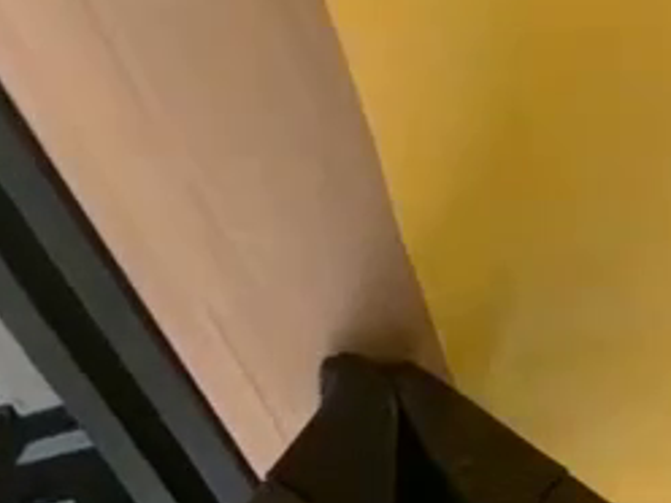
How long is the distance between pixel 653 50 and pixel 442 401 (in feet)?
0.144

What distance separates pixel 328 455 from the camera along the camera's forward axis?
7.9 cm

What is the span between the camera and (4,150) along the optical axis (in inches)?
4.09

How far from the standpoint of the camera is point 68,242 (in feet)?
0.360

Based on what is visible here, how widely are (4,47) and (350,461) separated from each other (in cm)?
5.7

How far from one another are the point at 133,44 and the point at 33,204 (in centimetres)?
2.8

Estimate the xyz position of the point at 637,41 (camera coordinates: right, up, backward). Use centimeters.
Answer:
(3.2, 2.2, -9.5)

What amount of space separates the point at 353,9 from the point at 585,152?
0.031 metres

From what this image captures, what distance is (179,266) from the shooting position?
11.1 centimetres

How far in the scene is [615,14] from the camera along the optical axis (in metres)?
0.094

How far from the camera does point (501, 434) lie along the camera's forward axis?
8.5cm

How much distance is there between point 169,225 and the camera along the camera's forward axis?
0.108 metres

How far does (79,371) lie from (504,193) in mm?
64

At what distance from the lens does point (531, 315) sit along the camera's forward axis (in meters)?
0.110

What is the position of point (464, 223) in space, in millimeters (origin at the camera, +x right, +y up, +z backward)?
(15, 3, -106)

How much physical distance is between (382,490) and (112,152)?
5.3cm

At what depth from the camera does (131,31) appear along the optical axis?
3.58 inches

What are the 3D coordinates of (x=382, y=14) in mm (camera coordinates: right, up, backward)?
(5, 25, -94)
